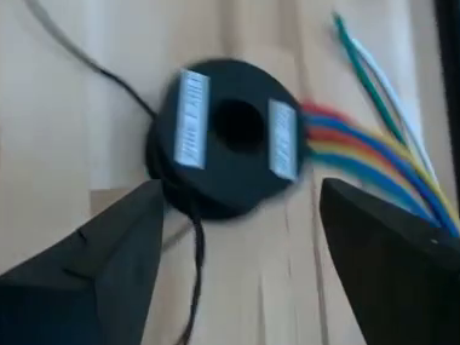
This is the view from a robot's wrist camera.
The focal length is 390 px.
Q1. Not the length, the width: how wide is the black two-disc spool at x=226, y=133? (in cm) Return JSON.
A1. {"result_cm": 6.2}

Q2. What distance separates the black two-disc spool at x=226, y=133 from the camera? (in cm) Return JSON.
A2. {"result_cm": 17.4}

